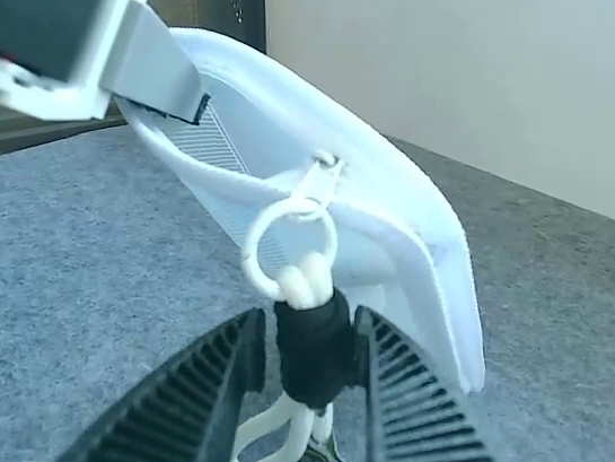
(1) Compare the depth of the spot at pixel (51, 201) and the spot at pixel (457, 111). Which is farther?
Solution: the spot at pixel (457, 111)
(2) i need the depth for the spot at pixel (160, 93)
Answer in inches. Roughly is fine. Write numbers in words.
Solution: six inches
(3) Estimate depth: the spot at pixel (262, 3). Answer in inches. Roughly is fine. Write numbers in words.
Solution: twenty-eight inches
